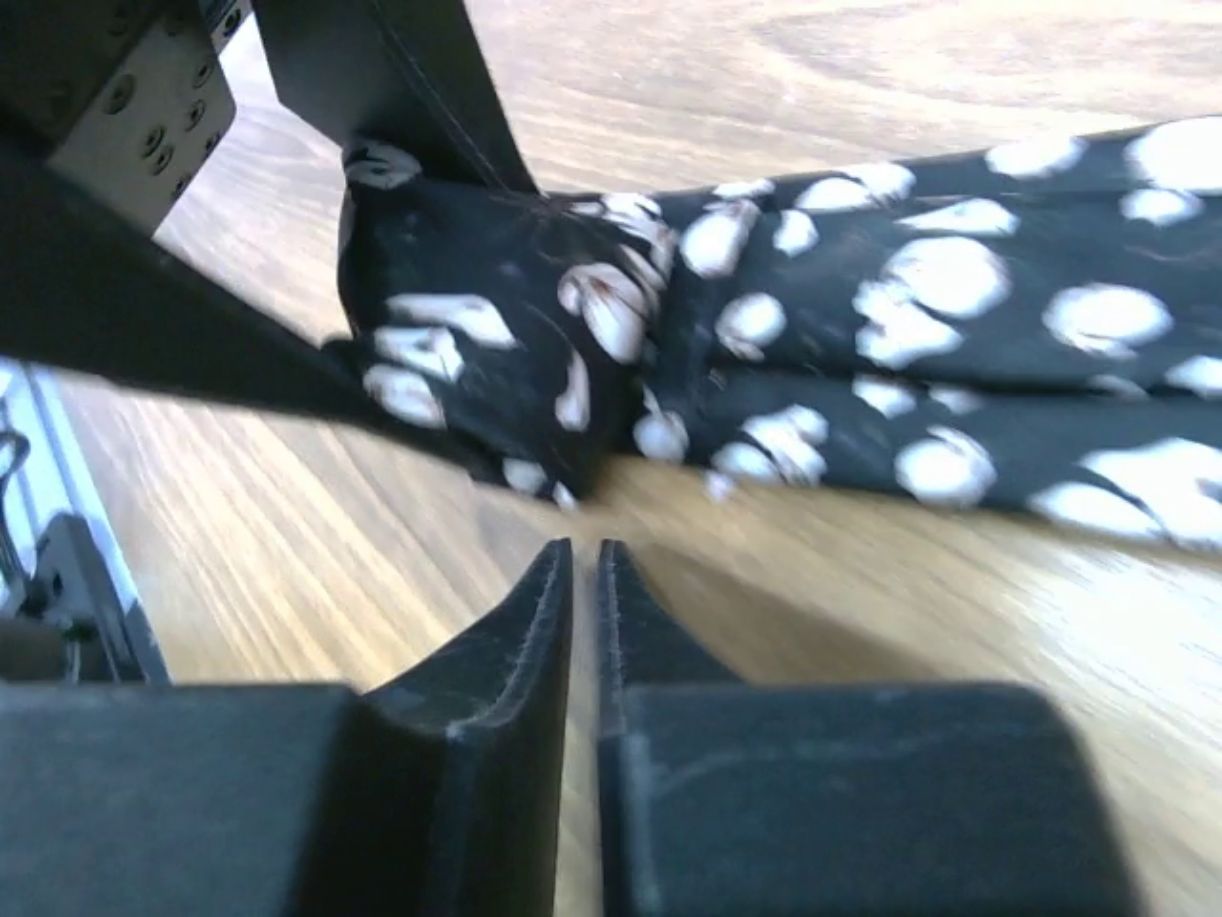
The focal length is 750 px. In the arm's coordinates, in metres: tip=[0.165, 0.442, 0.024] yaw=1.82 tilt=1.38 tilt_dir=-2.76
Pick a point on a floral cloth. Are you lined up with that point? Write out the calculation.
Floral cloth: at (978, 329)
Spot straight below the gripper: (585, 561)
Error right in the image ≈ 0.079 m
Error up in the image ≈ 0.021 m
Image right, in the arm's axes = (cos(yaw), sin(yaw)) = (cos(1.82), sin(1.82)) = (-0.247, 0.969)
Image up, in the arm's axes = (-sin(yaw), cos(yaw)) = (-0.969, -0.247)
Move = error right × image right + error up × image up = 0.079 × (-0.247, 0.969) + 0.021 × (-0.969, -0.247) = (-0.040, 0.071) m
Target = tip + move = (0.165, 0.442) + (-0.040, 0.071) = (0.125, 0.513) m
Distance to move = √((-0.040)² + 0.071²) = 0.081 m
Lined up (within 0.02 m)? 0.081 ≥ 0.02, so no
